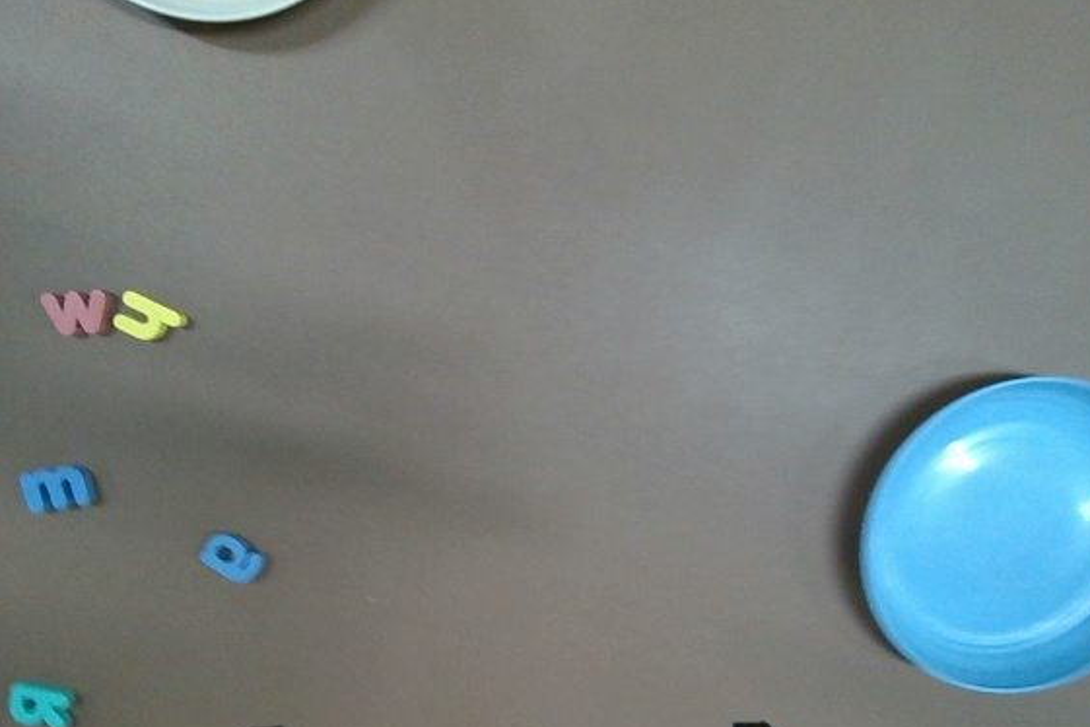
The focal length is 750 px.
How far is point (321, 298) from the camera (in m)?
0.43
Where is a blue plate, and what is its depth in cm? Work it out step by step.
Pixel: (1021, 535)
Opposite edges: (1020, 380), (1020, 691)
Span in pixels = 691 - 380 = 311 px
True span ≈ 19.5 cm
Distance from the camera = focal length × true span / span in pixels = 750 × 19.5 / 311 = 47.0 cm
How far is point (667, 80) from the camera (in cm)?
41.9
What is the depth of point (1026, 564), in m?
0.47
